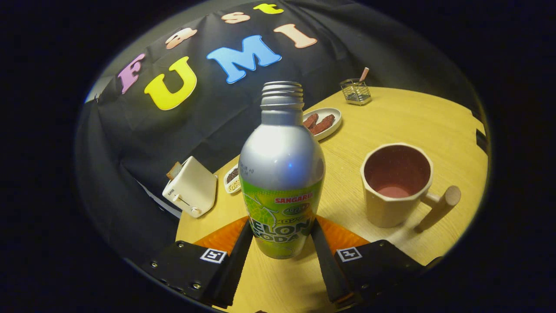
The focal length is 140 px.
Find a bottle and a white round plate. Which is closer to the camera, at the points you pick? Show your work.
Bottle: at (282, 165), depth: about 7.6 cm
White round plate: at (323, 112), depth: about 44.6 cm
Compare the depths: 7.6 < 44.6
Closer to the camera: bottle
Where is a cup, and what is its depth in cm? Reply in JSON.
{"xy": [398, 191], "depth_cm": 13.9}
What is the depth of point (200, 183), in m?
0.373
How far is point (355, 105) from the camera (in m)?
0.411
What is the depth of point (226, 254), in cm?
6.6
